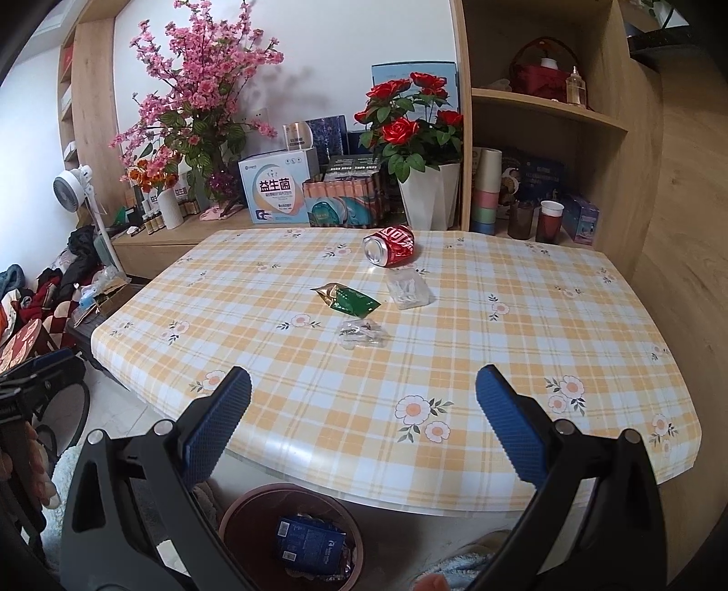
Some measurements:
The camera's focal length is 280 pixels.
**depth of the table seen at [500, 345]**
35.2 cm

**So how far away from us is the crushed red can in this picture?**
52.3 cm

